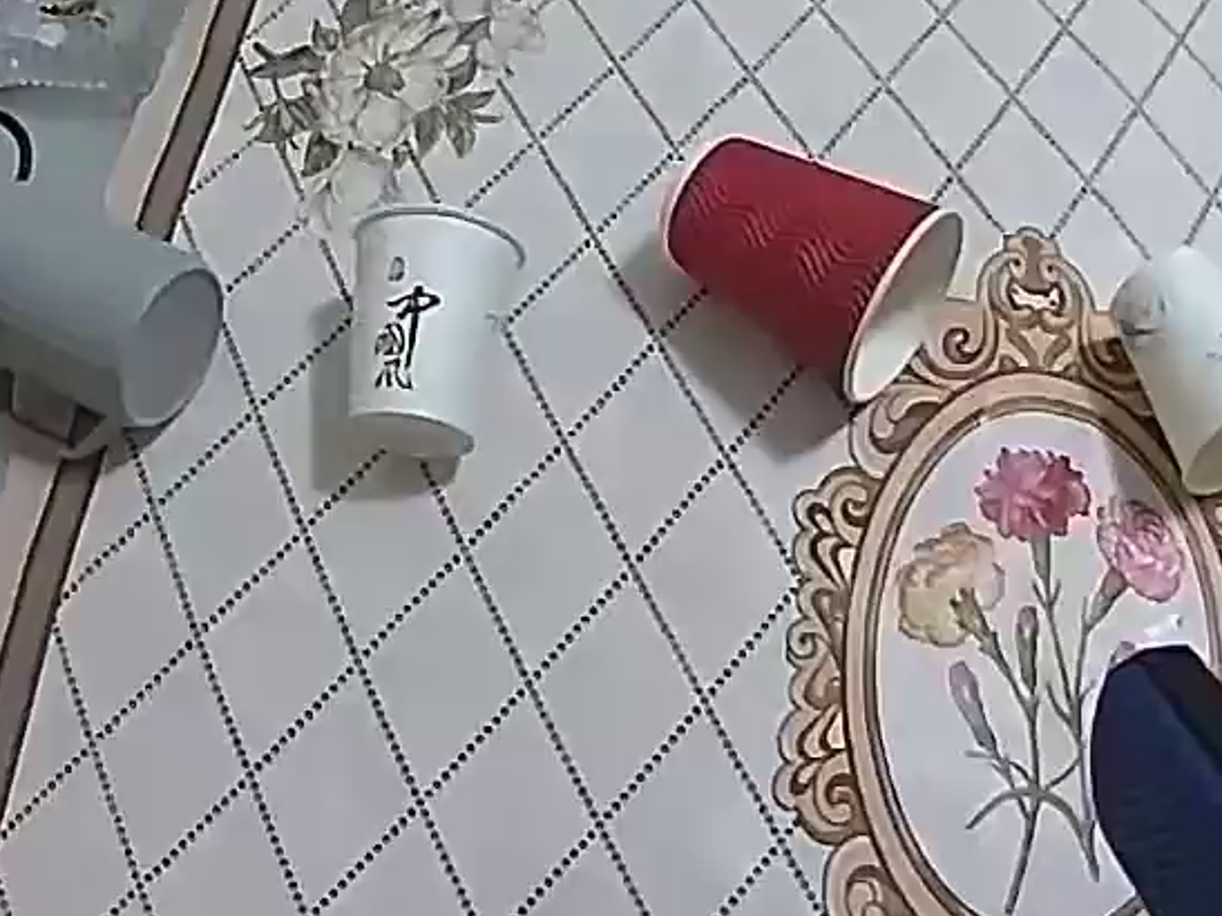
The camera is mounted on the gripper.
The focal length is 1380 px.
Question: Which direction, right or left from the camera's perspective, does the grey mug seen at <88, 316> travel if someone pushes it directly away from the red ribbed cup seen at <807, 287>?
Answer: Left

Question: If the red ribbed cup seen at <807, 287> were turned to face toward the grey mug seen at <88, 316>, which way would it face in the image, left or right?
Answer: Left

